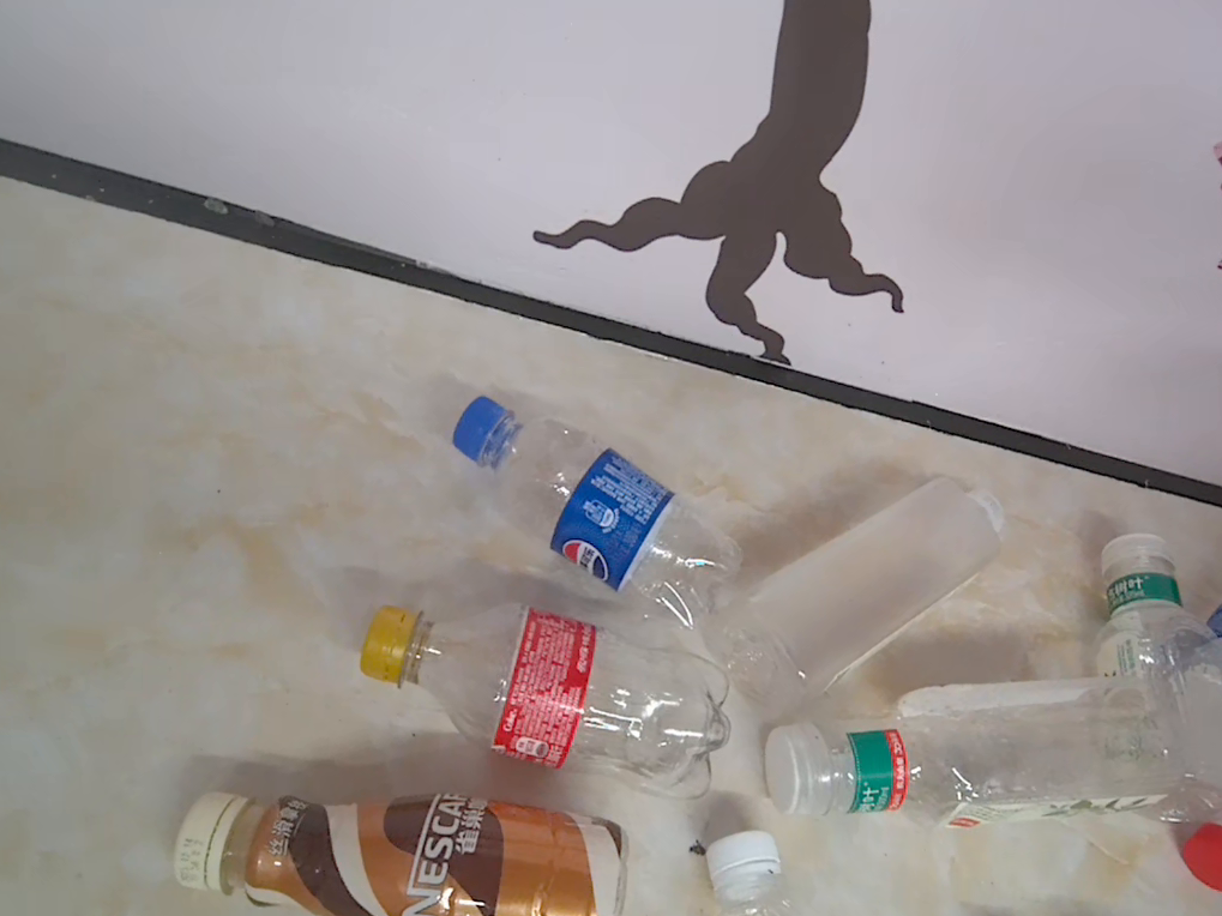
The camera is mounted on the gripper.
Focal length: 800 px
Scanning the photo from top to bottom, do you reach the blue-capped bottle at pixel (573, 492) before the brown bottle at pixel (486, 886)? yes
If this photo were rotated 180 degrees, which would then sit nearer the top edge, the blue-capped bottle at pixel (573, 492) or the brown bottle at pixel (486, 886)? the brown bottle
